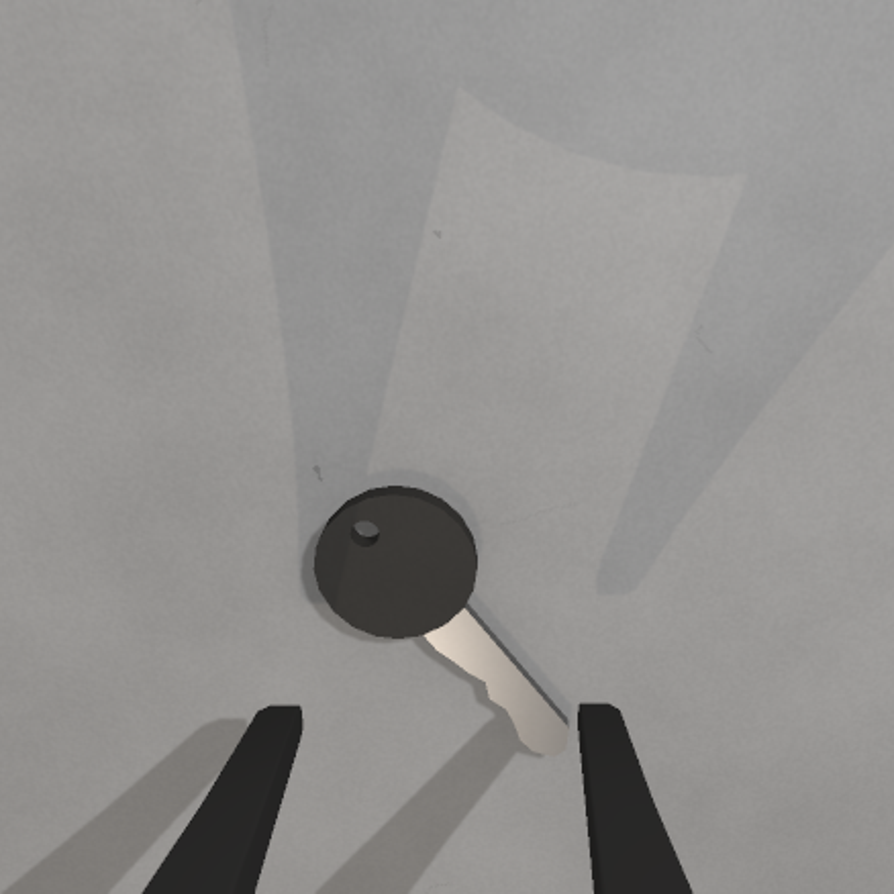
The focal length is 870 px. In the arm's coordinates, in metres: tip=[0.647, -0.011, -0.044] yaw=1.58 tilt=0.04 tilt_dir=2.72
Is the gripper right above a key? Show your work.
Key: pixel (427, 597)
Going straight down, the gripper lands at: (445, 652)
Offset right in the picture ≈ -0.002 m
Offset up in the picture ≈ 0.012 m
Picture right, in the arm's axes = (cos(yaw), sin(yaw)) = (cos(1.58), sin(1.58)) = (-0.009, 1.000)
Picture up, in the arm's axes = (-sin(yaw), cos(yaw)) = (-1.000, -0.009)
Move = offset right × picture right + offset up × picture up = -0.002 × (-0.009, 1.000) + 0.012 × (-1.000, -0.009) = (-0.012, -0.002) m
Goal = tip + move = (0.647, -0.011) + (-0.012, -0.002) = (0.635, -0.013) m
Distance to move = √((-0.012)² + (-0.002)²) = 0.012 m
Lined up (within 0.02 m)? 0.012 < 0.02, so yes
